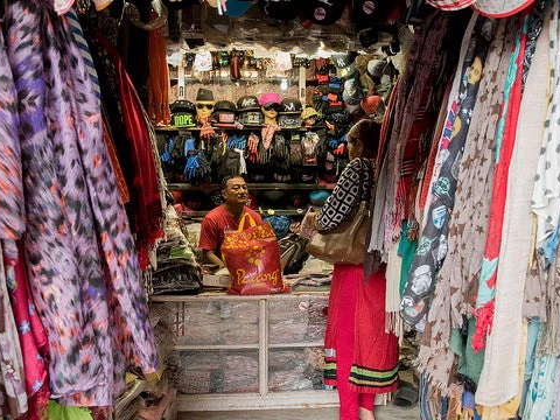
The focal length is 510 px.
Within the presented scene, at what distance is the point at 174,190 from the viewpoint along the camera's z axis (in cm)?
526

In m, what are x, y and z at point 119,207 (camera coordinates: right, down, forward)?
(-0.42, -0.01, 1.30)

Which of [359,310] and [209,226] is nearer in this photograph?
[359,310]

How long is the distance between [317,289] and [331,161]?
2.35m

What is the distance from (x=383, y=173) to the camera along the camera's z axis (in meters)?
2.16

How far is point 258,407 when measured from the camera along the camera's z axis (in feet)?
10.6

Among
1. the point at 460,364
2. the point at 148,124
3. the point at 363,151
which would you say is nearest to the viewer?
the point at 460,364

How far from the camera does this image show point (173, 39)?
2931 millimetres

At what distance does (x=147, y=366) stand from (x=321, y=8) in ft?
5.83

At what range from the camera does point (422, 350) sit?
4.80ft

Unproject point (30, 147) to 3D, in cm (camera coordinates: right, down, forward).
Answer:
(-55, -14, 109)

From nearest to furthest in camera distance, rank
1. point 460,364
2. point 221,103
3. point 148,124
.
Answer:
point 460,364
point 148,124
point 221,103

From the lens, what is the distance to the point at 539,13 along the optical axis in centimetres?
131

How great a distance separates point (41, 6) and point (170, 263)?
205 cm

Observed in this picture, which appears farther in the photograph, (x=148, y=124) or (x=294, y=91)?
(x=294, y=91)

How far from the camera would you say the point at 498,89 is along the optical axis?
1.37 metres

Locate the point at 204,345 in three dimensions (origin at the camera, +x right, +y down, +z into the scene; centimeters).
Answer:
(-47, 85, 319)

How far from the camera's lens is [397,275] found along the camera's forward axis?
6.76 ft

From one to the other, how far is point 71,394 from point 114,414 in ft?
3.82

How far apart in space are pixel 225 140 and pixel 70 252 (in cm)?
422

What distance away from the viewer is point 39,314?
112 centimetres

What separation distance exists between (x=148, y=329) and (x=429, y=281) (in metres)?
0.81

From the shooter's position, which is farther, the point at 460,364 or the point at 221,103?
the point at 221,103
